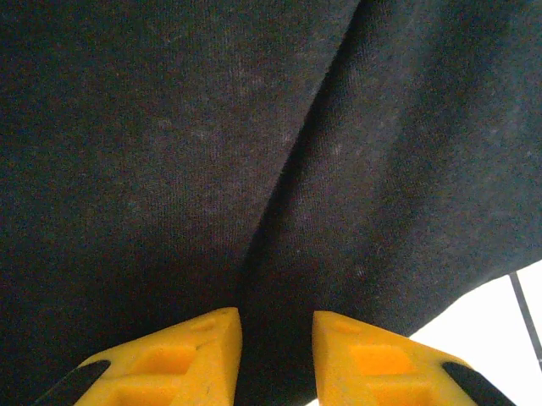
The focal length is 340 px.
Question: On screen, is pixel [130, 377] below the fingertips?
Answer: yes

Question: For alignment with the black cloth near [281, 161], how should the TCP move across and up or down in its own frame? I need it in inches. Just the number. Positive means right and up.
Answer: (0.1, 1.7)

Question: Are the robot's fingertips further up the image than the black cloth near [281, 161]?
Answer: no

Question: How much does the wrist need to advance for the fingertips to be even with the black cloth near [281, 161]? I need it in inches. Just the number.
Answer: 0.6

